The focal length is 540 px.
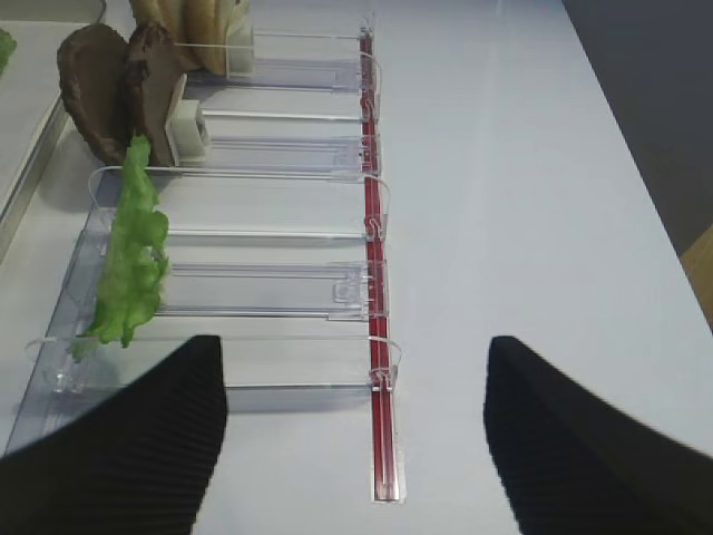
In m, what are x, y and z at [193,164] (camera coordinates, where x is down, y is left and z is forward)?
(-0.063, 0.122, 0.399)

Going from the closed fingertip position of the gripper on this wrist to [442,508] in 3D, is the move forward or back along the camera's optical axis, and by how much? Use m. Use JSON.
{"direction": "forward", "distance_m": 0.145}

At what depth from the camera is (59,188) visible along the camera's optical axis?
1.244 feet

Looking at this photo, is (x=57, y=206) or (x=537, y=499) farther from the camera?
(x=57, y=206)

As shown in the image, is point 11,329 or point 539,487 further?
point 11,329

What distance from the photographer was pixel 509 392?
10.5 centimetres

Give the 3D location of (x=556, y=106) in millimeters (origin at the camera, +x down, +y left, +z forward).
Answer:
(-124, -169, 469)

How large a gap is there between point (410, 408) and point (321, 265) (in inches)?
4.21

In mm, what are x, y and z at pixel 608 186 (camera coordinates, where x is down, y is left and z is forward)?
(-48, -188, 412)

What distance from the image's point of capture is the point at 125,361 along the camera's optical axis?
301mm

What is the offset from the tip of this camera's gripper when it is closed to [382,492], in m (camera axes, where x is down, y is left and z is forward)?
(0.094, -0.012, 0.148)

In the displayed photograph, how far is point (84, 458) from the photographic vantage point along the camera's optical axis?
0.07 m

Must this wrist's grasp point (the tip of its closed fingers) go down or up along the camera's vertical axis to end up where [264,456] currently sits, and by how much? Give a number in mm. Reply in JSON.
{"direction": "down", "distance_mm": 79}

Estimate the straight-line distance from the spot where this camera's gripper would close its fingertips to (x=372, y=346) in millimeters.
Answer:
197

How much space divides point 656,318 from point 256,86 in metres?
0.35

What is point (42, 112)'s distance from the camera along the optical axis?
0.42m

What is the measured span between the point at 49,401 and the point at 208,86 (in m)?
0.28

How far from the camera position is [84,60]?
32.6 cm

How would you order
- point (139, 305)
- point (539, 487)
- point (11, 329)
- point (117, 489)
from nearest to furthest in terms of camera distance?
point (117, 489) → point (539, 487) → point (139, 305) → point (11, 329)

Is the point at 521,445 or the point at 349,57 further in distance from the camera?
the point at 349,57

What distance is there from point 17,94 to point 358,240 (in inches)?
11.87

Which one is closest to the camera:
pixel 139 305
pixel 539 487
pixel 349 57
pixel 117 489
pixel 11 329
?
pixel 117 489

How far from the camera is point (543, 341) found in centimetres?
32.7

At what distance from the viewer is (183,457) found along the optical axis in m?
0.10

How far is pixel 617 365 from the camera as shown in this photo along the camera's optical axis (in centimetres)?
32.0

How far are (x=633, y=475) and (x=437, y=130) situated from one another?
1.300ft

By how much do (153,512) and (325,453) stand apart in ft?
0.68
